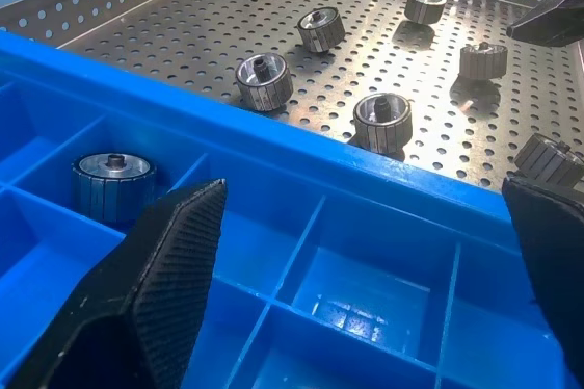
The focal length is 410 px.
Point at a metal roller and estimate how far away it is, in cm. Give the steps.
Location: (263, 75)
Edges: (240, 90), (289, 74)
Span in the image = √((289 - 240)² + (90 - 74)²) = 52 px
Actual span ≈ 3.5 cm
Depth = focal length · actual span / span in the image = 410 · 3.5 / 52 = 27.6 cm
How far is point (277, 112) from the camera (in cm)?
28.1
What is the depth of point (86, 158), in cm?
18.3
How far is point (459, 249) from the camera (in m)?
0.157
